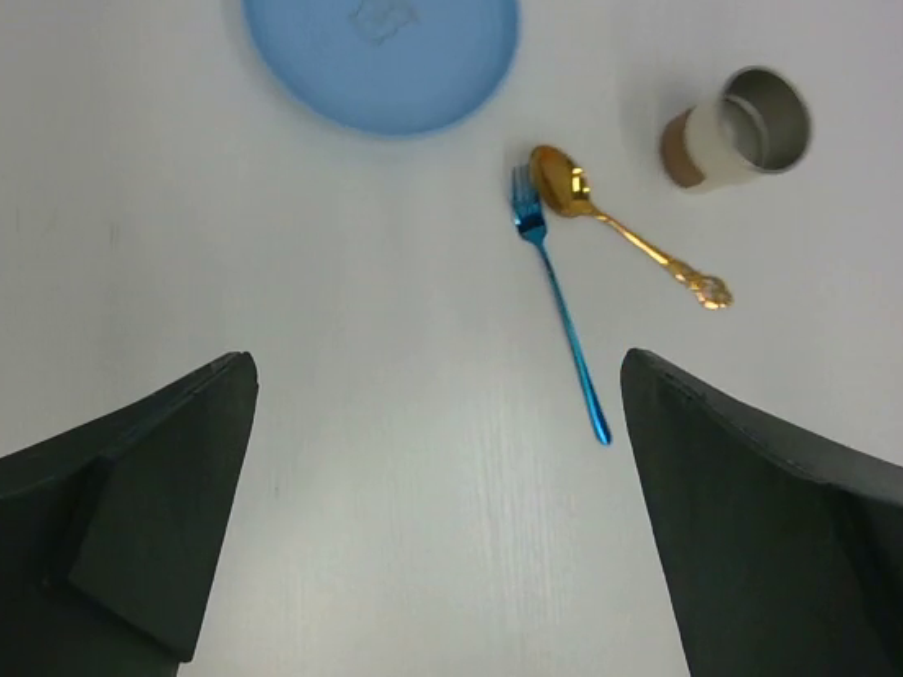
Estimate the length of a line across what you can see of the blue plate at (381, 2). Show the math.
Actual span ≈ 19.5 cm
Opposite edges: (244, 13), (517, 13)
Span in pixels = 517 − 244 = 273 px
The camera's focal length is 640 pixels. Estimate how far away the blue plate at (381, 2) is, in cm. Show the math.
Distance = focal length × actual span / span in pixels = 640 × 19.5 / 273 = 45.7 cm
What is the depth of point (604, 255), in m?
0.485
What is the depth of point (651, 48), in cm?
51.8
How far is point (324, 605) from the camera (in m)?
0.408
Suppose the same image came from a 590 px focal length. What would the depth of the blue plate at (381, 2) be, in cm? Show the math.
Distance = focal length × actual span / span in pixels = 590 × 19.5 / 273 = 42.1 cm
